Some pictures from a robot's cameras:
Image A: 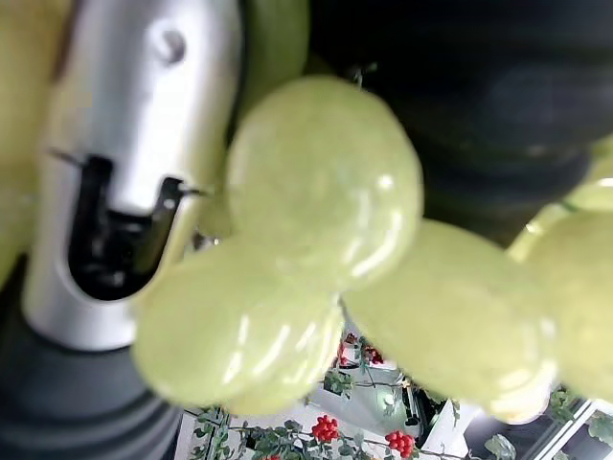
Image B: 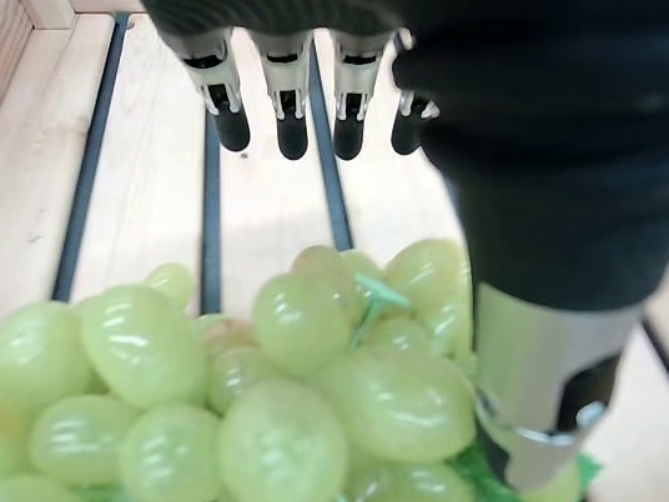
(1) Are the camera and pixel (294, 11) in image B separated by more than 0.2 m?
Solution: No.
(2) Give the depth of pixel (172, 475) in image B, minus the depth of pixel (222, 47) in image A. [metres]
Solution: 0.023 m.
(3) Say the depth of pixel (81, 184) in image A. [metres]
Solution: 0.067 m.
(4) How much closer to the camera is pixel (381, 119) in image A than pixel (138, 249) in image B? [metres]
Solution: 0.162 m.
